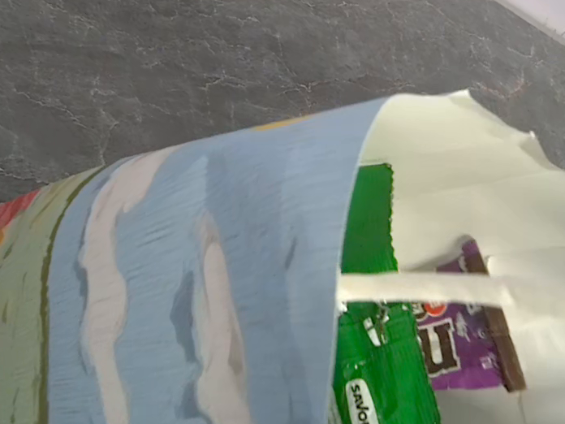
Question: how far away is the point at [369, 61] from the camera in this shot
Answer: 0.553 m

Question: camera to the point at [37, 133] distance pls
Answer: 0.353 m

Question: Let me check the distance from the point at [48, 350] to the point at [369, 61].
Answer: 0.456 m

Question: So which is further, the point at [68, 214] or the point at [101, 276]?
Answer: The point at [68, 214]

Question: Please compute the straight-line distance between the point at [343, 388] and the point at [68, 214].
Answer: 0.106 m

